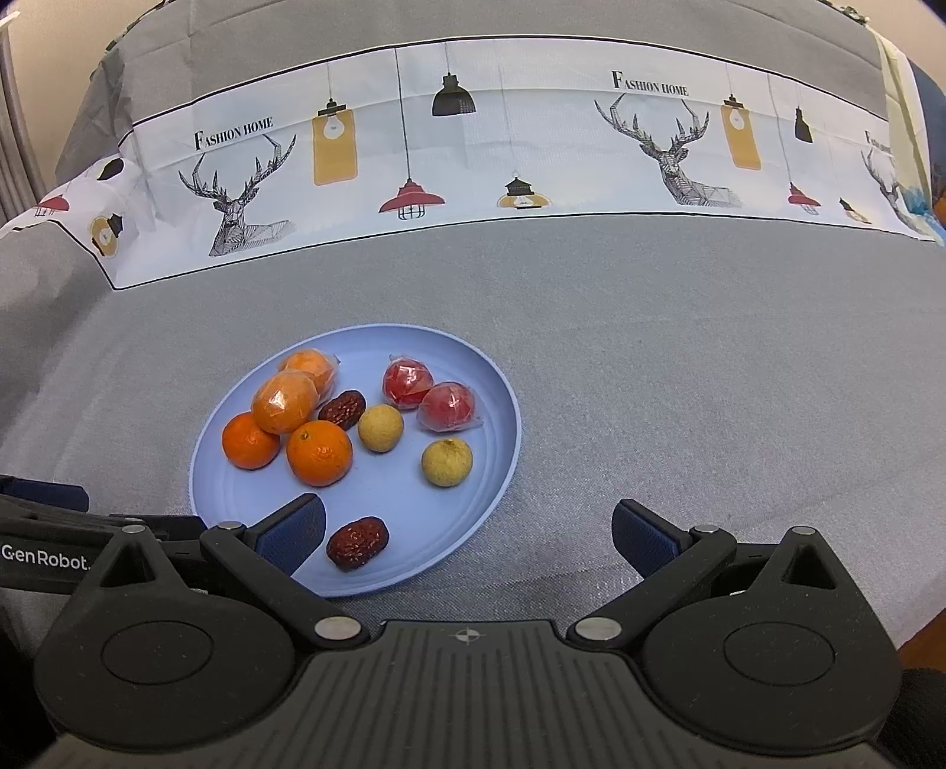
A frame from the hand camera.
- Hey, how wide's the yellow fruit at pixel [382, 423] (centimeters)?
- Approx. 2.6 centimeters.
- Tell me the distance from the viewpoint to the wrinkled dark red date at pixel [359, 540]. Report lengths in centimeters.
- Approx. 19.8 centimeters.
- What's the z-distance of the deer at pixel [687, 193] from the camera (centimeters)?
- Approx. 51.1 centimeters.
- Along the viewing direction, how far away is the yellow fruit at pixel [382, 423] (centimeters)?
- Approx. 24.7 centimeters.
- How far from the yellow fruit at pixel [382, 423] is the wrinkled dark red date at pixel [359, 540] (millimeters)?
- Approx. 72 millimeters.
